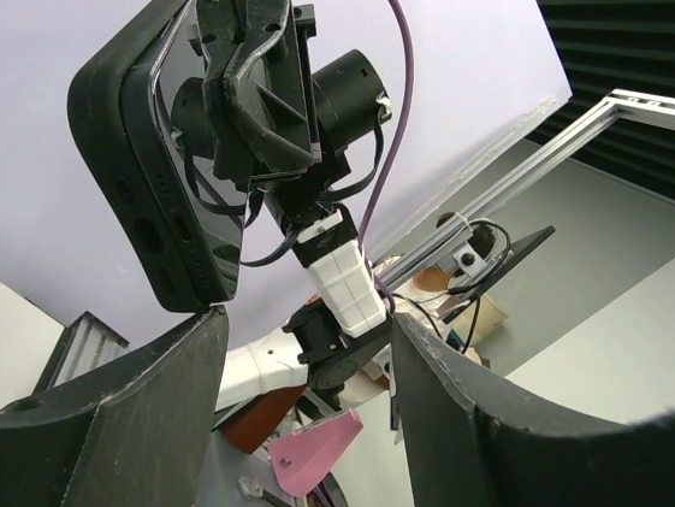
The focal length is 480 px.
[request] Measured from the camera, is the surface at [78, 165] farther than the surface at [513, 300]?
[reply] No.
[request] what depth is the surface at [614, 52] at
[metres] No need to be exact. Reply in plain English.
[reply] It's 2.6 metres away.
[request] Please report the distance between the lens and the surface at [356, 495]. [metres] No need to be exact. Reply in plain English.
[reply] About 2.5 metres.
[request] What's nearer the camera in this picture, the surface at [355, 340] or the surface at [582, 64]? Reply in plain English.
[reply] The surface at [355, 340] is nearer.
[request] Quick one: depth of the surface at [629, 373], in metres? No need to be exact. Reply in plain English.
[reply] I'd estimate 2.2 metres.
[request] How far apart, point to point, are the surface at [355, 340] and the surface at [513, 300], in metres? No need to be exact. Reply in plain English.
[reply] ~2.8 metres
